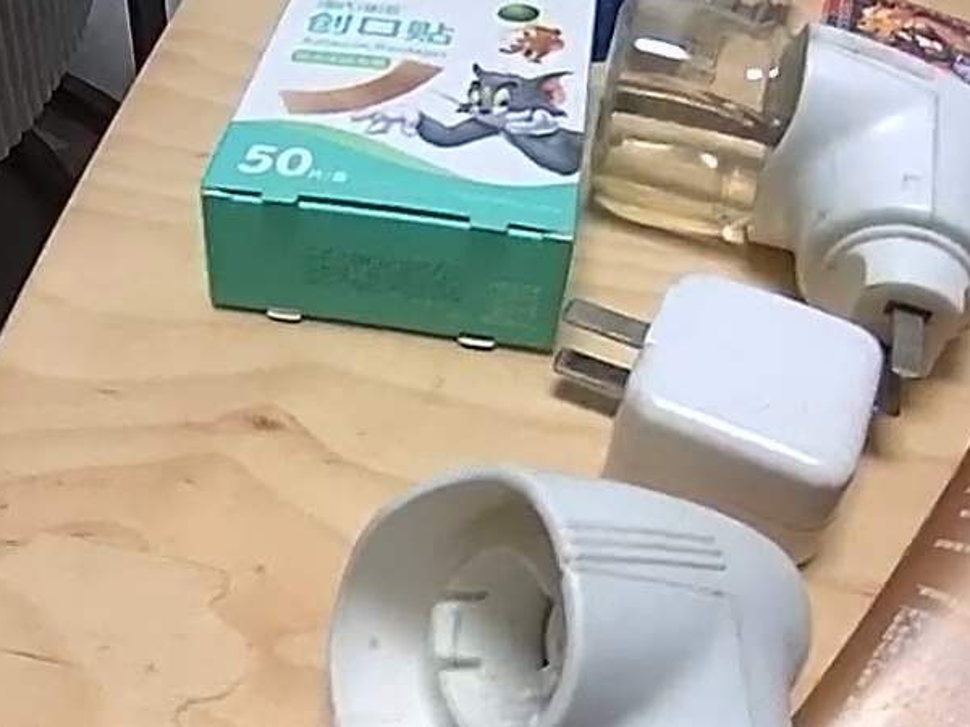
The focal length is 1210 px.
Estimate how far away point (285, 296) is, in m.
0.240
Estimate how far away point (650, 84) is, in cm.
25.1
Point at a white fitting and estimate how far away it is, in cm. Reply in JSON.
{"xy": [510, 595], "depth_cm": 16.4}
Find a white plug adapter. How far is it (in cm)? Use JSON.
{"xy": [742, 406], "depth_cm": 19.9}
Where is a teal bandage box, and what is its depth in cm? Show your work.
Pixel: (401, 151)
Edges: (228, 125), (584, 168)
Apparent size = √((584 − 228)² + (168 − 125)²) = 359 px
Actual size ≈ 7.3 cm
Depth = focal length × actual size / apparent size = 1210 × 7.3 / 359 = 24.6 cm
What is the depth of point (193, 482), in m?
0.221
